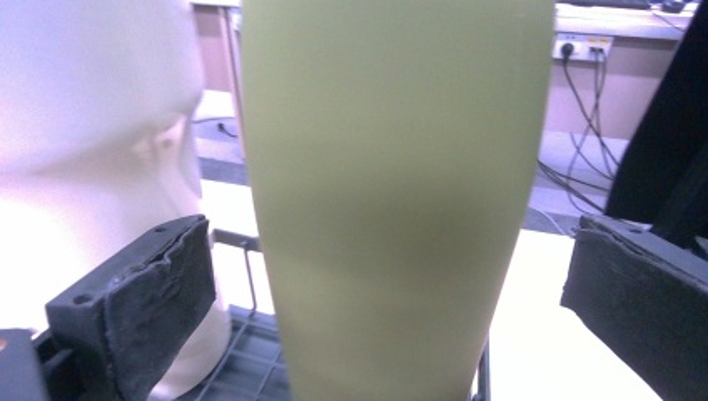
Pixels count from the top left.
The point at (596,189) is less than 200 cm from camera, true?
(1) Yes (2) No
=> (1)
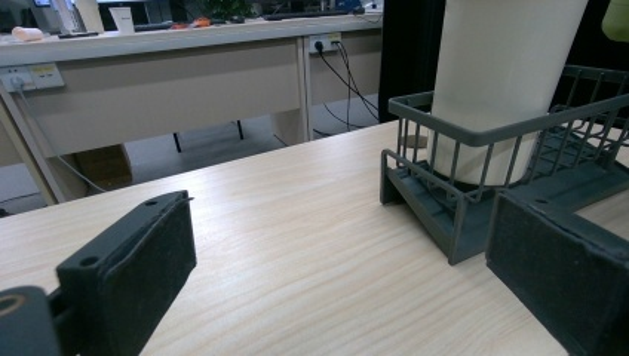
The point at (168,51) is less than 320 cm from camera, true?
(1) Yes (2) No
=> (1)
